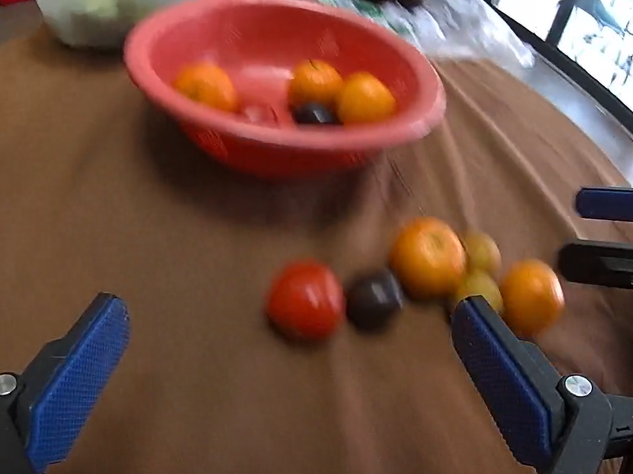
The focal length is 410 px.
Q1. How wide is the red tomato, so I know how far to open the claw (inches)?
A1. 1.2 inches

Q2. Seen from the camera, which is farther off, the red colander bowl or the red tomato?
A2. the red colander bowl

